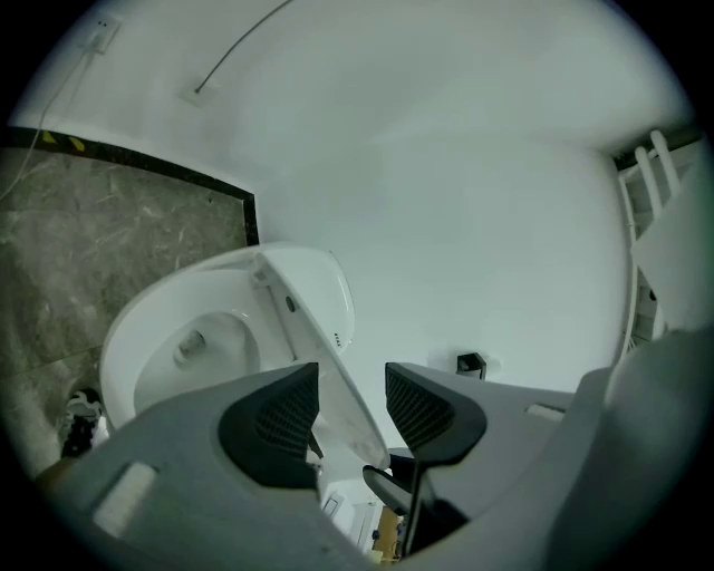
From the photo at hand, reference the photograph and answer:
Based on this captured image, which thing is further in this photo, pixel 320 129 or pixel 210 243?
pixel 210 243

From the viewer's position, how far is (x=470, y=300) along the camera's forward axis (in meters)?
0.683

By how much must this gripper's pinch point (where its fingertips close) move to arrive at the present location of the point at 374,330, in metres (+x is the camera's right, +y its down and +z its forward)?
(0.079, 0.175, 0.687)

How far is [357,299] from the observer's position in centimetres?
79.7

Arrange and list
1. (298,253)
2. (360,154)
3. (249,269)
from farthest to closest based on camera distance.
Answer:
1. (360,154)
2. (298,253)
3. (249,269)

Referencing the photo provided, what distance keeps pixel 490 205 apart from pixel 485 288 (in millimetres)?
382

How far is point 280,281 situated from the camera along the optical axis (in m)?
0.441

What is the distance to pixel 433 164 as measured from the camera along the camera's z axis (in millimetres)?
640

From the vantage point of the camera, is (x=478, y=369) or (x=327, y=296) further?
(x=478, y=369)

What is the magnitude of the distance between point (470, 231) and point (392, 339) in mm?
619

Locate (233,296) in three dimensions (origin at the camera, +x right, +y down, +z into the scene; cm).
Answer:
(-26.7, 2.7, 31.9)

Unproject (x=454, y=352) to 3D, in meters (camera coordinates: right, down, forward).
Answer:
(0.478, 0.338, 0.720)

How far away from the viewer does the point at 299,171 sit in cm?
77.8

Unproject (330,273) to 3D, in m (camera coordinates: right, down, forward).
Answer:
(-0.072, -0.028, 0.466)

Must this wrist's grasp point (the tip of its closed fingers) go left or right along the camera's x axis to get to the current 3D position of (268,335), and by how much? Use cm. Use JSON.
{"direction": "left", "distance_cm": 23.2}

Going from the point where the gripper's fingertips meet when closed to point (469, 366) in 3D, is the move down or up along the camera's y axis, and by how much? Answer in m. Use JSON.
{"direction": "down", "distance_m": 0.326}

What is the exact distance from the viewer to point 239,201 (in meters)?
0.834

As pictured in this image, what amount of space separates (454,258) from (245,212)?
1.159m

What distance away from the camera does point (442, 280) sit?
0.703 metres

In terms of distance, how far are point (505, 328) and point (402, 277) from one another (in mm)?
590

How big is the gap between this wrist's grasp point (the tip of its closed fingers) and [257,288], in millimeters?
369

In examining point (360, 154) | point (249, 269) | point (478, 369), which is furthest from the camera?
point (360, 154)

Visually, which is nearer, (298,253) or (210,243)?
(298,253)

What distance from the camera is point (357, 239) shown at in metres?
0.764

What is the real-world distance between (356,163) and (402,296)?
674 millimetres

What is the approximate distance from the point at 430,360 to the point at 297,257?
2.498 feet

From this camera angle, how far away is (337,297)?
1.608ft
